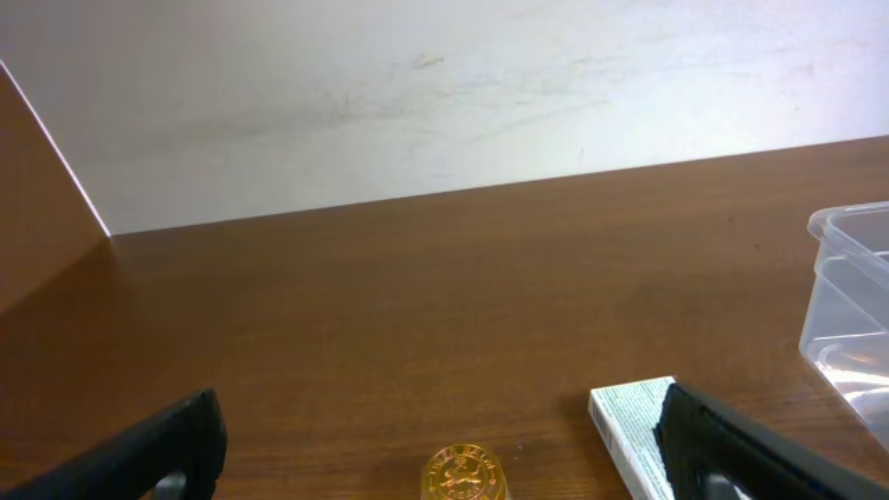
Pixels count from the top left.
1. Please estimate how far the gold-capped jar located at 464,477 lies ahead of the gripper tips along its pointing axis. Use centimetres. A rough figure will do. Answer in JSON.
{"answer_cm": 7}
